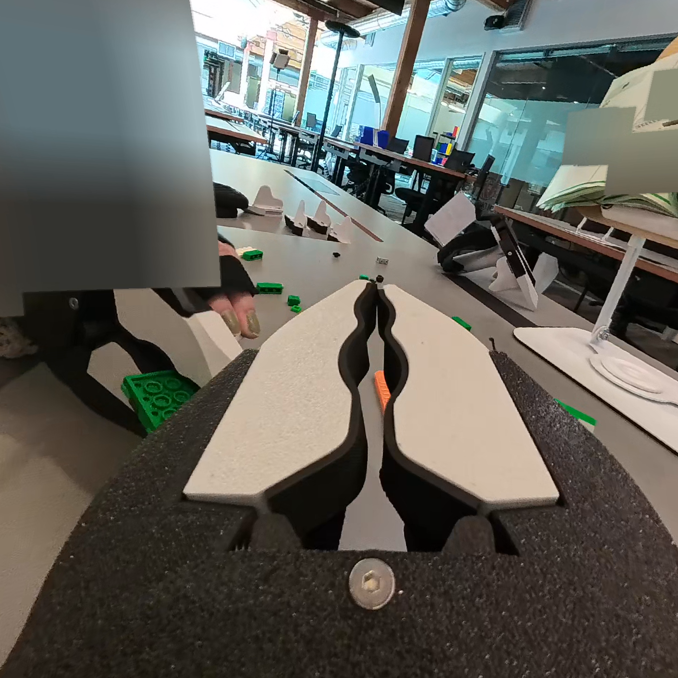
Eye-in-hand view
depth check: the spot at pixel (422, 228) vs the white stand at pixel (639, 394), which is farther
the spot at pixel (422, 228)

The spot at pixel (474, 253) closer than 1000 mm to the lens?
yes

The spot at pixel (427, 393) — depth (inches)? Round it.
roughly 3 in

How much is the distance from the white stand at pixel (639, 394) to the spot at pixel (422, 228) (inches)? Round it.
roughly 142 in

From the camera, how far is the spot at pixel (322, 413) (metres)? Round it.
roughly 0.08 m

